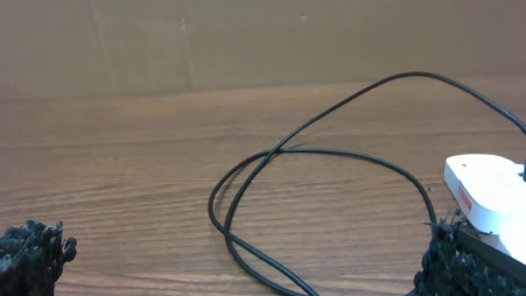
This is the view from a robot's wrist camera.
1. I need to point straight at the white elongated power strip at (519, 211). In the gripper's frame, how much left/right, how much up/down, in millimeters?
right: 194 millimeters, down: 111 millimeters
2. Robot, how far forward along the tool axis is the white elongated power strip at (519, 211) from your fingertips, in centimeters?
14.2 centimeters
